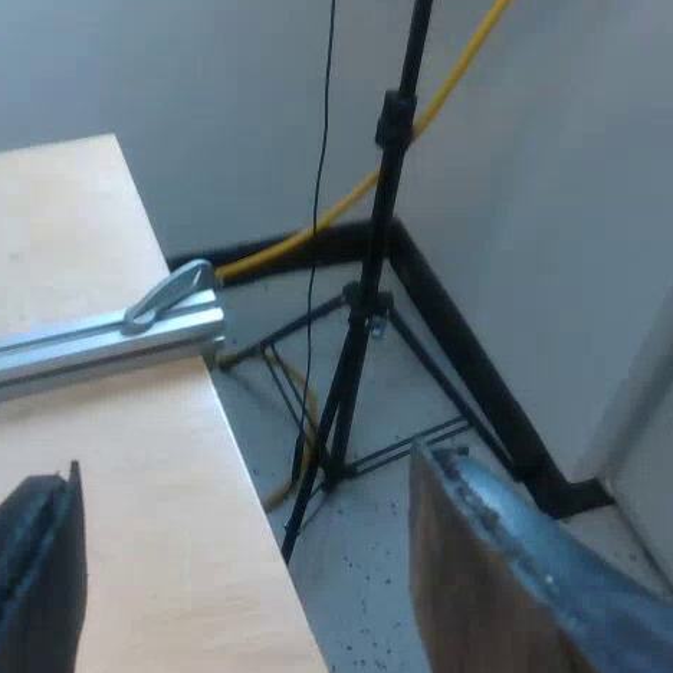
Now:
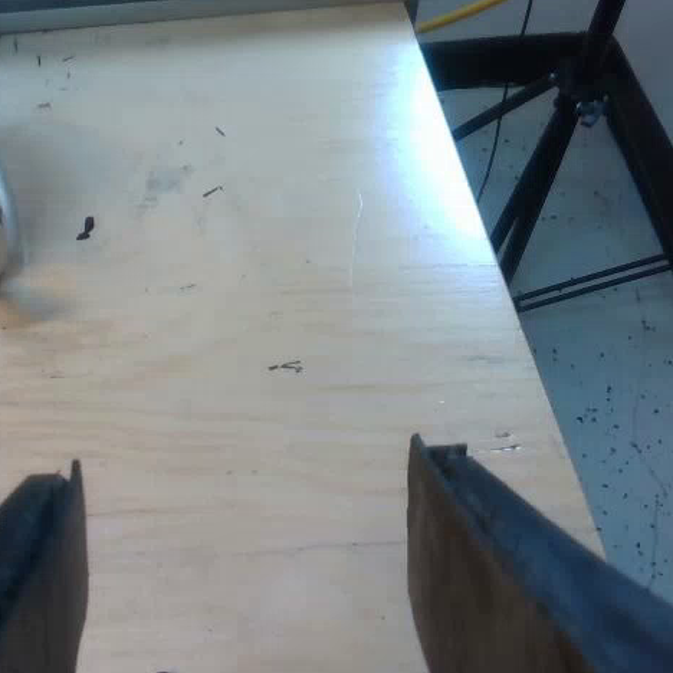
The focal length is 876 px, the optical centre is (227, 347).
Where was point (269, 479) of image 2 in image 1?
out of view
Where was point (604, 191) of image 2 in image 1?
[411, 355]
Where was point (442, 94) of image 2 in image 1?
[264, 284]
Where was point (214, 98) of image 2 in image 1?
[69, 460]
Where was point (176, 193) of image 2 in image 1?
hidden
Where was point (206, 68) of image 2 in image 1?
[60, 433]
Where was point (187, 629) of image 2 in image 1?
out of view
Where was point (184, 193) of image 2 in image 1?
hidden
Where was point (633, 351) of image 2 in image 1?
hidden
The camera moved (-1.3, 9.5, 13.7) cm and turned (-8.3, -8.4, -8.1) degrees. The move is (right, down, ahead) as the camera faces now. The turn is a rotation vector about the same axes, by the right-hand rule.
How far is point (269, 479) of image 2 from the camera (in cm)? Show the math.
Match in image 1: out of view, so can't triangulate
Estimated depth ≈ 29.6 cm
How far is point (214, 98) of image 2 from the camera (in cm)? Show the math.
Match in image 1: (69, 460)
Lens distortion: small
With the camera's turn undone = (69, 460) rotated by (8.3, 8.4, 8.1) degrees = (194, 318)
Shift in y = 318 − 98 = 220 px
Pixels from centre = 318 − 347 = -29 px
Depth = (focal length × move down − pixels from centre × move ahead) ÷ shift = (876 × 9.5 − (-29) × 13.7) ÷ 220 = (8322 − (-397.3)) ÷ 220 = 8719.3 ÷ 220 = 39.6 cm
